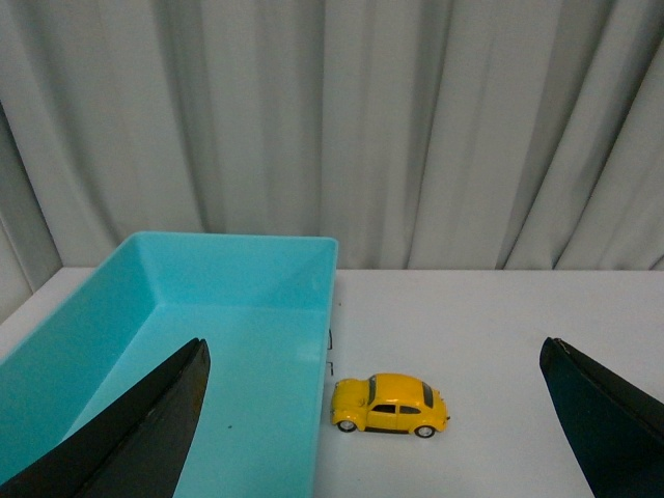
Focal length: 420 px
Prompt: Width across the toy at (390, 404), please.
1) 2 inches
2) 1 inch
3) 5 inches
4) 3 inches
Response: 1

Prompt: Quick question, how long is the toy at (390, 404)?
1) 2 inches
2) 4 inches
3) 1 inch
Response: 2

Prompt: I want to know how far the toy at (390, 404) is from the camera.
1) 14 inches
2) 24 inches
Response: 1

